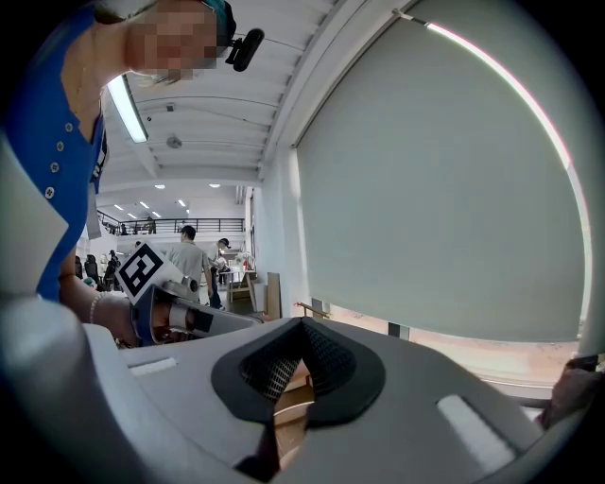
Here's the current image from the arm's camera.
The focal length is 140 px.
pixel x=298, y=265/pixel x=352, y=211 farther from lens = pixel x=298, y=265
direct distance pixel x=271, y=306–pixel x=420, y=228 = 2.1 m
depth separation pixel x=319, y=204 to pixel x=255, y=298 = 1.2 m
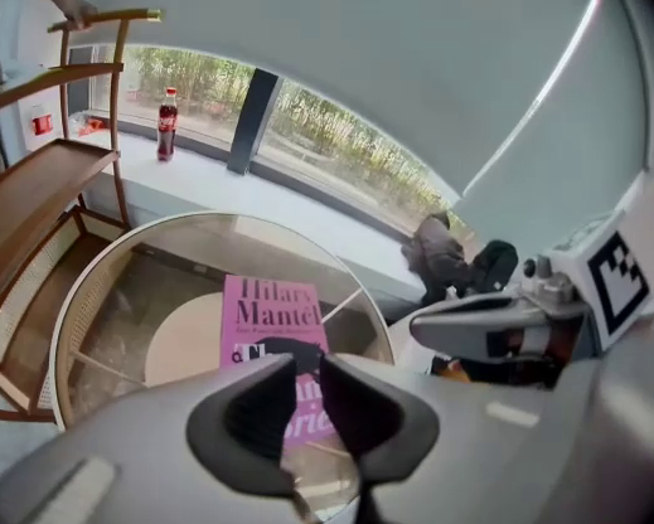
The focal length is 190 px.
pixel x=435, y=273/pixel x=304, y=105 farther from lens = pixel x=435, y=273
direct distance pixel x=446, y=176–pixel x=227, y=377 = 0.9 m
depth separation pixel x=447, y=338 to pixel x=231, y=156 = 0.5 m
